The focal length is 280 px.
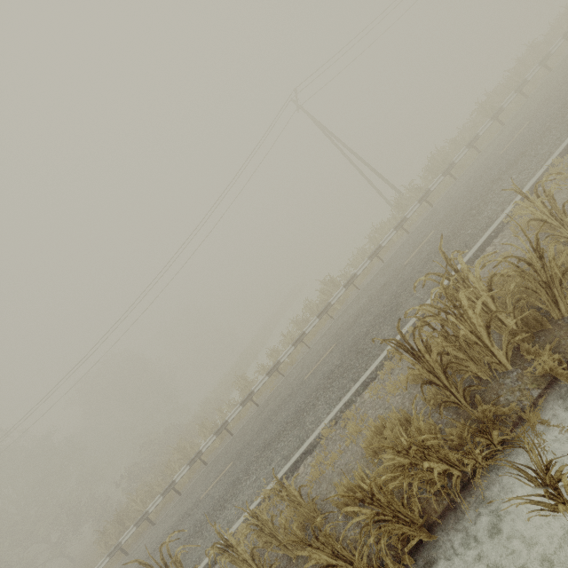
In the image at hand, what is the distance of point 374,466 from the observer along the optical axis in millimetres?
4824

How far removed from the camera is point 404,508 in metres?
3.35

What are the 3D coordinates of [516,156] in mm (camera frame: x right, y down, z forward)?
(7814, -4288, 9562)

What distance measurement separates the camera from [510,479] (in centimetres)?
342

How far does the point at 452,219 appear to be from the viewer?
10.2 meters

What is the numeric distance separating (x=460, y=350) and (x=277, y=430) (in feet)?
22.9

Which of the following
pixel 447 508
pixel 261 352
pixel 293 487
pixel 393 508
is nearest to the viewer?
pixel 393 508

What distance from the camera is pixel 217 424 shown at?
61.5ft

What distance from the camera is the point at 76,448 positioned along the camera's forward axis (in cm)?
3184

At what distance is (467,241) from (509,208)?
1.23 m

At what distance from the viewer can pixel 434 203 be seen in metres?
15.9

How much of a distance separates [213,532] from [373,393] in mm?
5921

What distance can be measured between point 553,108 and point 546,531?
42.7ft

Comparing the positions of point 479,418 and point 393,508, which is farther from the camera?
point 479,418

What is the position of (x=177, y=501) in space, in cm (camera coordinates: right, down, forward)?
(-505, 1037, 1352)

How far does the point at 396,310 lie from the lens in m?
8.48

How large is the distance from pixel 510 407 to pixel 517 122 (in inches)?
570

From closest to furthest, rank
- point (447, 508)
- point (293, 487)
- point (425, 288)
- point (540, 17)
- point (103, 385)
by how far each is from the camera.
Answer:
1. point (447, 508)
2. point (293, 487)
3. point (425, 288)
4. point (103, 385)
5. point (540, 17)

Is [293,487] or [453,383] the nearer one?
[453,383]

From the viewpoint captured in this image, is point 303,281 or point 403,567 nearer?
point 403,567
